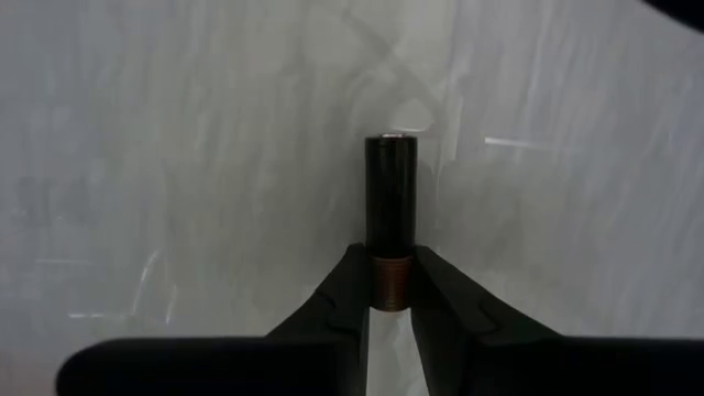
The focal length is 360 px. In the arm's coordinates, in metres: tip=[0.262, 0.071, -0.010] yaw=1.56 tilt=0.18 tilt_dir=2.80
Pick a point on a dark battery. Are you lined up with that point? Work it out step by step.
Dark battery: at (391, 193)
Spot straight below the gripper: (387, 263)
Gap right in the picture ≈ -0.002 m
Gap up in the picture ≈ 0.025 m
Picture right, in the arm's axes = (cos(yaw), sin(yaw)) = (cos(1.56), sin(1.56)) = (0.011, 1.000)
Picture up, in the arm's axes = (-sin(yaw), cos(yaw)) = (-1.000, 0.011)
Move = gap right × picture right + gap up × picture up = -0.002 × (0.011, 1.000) + 0.025 × (-1.000, 0.011) = (-0.025, -0.002) m
Target = tip + move = (0.262, 0.071) + (-0.025, -0.002) = (0.237, 0.069) m
Distance to move = √((-0.025)² + (-0.002)²) = 0.025 m
Lined up (within 0.02 m)? 0.025 ≥ 0.02, so no
